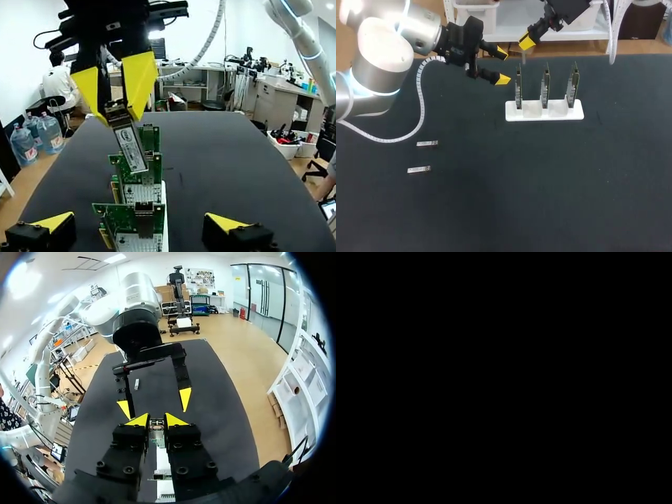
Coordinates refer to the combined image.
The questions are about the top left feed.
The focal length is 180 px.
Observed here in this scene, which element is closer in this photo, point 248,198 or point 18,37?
point 248,198

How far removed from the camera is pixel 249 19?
248.7 centimetres

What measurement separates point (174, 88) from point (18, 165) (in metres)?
2.517

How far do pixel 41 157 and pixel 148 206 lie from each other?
207.1 centimetres

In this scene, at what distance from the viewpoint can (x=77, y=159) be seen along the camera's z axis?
1.430 feet

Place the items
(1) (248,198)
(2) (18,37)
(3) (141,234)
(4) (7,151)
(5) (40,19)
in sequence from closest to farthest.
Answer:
(3) (141,234), (1) (248,198), (4) (7,151), (2) (18,37), (5) (40,19)

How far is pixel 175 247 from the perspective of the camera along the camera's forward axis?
0.232 meters

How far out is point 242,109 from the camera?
8.294ft

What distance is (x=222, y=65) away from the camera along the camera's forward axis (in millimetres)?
2593

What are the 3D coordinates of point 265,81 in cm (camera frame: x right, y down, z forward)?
(116.6, -56.2, 184.0)

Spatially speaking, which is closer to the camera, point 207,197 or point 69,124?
point 207,197

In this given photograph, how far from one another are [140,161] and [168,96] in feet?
8.914

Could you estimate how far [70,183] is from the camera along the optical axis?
0.349 meters

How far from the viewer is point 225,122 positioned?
673 millimetres

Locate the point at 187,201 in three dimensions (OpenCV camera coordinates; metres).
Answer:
(0.042, 0.145, 0.324)

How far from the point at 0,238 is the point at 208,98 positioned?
322.6 centimetres

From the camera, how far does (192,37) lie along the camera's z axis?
2.719 meters
